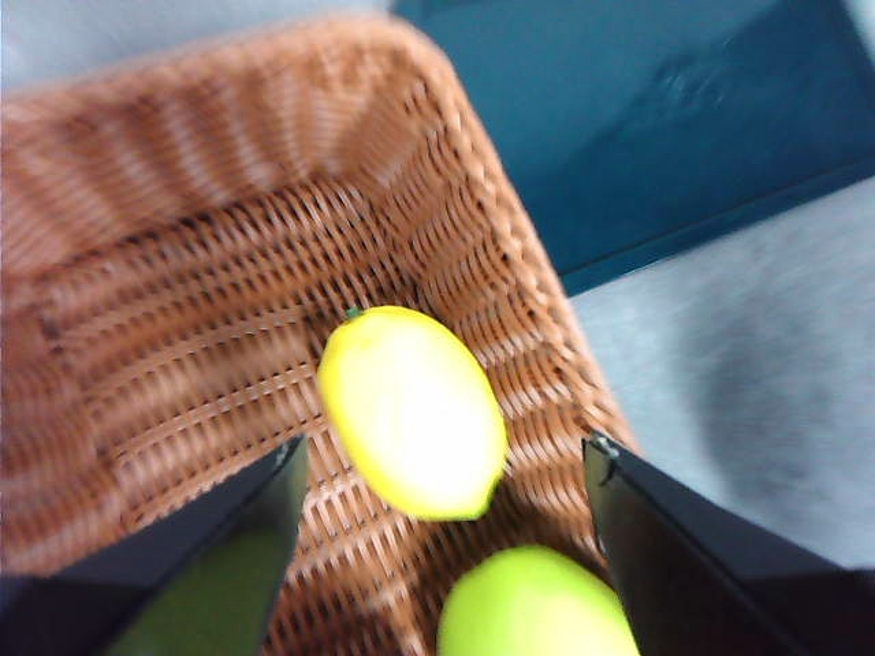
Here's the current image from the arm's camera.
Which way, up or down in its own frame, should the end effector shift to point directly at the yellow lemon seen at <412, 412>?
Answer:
Down.
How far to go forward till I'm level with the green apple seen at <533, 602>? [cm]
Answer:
3.1cm.
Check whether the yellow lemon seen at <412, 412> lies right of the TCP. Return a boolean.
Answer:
False
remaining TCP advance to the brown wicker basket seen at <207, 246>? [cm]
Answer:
12.7cm.
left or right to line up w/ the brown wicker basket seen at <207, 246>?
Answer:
Left.
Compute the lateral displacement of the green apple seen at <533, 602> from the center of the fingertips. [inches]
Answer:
Right: 1.0in.
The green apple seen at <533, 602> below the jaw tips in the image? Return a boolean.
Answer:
True.
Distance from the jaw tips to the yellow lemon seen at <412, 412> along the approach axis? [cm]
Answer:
6.0cm.
